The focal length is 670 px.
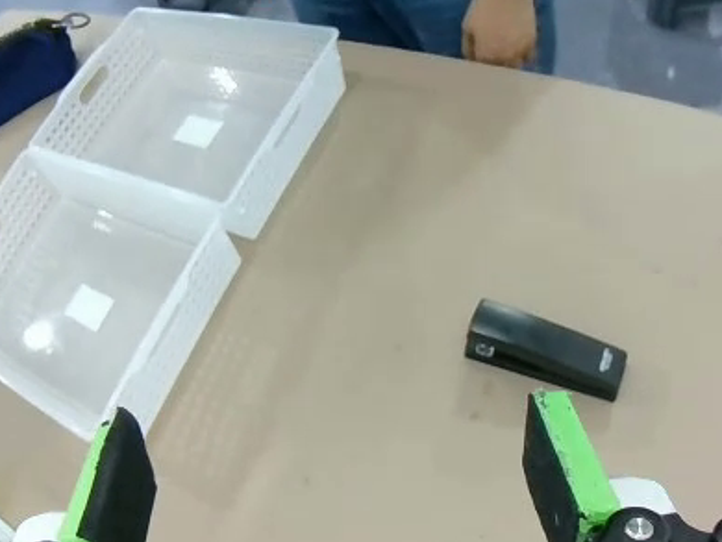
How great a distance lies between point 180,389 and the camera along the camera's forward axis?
55.5 cm

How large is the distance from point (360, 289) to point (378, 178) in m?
0.11

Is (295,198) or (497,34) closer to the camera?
(295,198)

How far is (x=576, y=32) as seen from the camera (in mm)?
1802

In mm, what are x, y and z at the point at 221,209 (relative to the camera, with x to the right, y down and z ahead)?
(-114, -49, 537)

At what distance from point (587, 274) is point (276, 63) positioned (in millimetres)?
383

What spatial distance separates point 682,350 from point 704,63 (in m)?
1.53

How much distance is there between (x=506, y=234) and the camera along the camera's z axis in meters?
0.55

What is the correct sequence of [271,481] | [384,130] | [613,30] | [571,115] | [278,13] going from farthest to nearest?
[278,13]
[613,30]
[384,130]
[571,115]
[271,481]

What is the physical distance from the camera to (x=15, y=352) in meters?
0.62

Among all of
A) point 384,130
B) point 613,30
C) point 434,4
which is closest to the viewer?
point 384,130

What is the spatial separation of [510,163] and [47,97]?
2.010ft

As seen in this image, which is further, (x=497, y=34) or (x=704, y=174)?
(x=497, y=34)

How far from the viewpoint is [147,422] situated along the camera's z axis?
0.54m

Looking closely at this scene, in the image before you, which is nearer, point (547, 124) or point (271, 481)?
point (271, 481)

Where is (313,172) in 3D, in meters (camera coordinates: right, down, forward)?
(-0.045, -0.092, 0.627)

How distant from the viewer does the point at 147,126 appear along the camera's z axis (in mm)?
718

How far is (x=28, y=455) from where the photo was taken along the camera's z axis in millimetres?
563

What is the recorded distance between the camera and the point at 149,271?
619 millimetres

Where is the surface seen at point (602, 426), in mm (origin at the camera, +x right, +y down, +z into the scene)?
(172, 112, 452)

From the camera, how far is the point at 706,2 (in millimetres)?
1671

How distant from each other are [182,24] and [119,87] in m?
0.10

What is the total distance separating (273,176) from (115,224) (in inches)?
7.41
